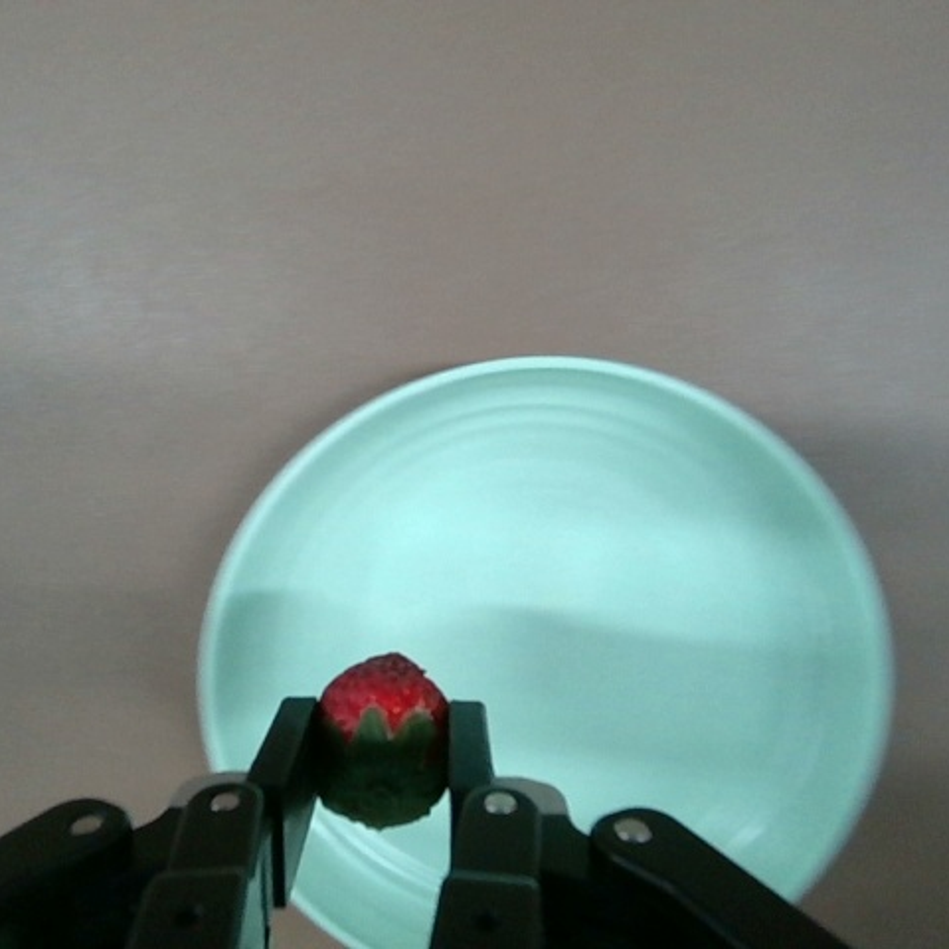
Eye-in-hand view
In the depth comparison of the pale mint-green plate and the red strawberry, the closer one is the red strawberry.
The breadth of the red strawberry is about 1.0 in.
The segment joining the pale mint-green plate at (621, 574) and the red strawberry at (384, 708) has a length of 4.7 in.
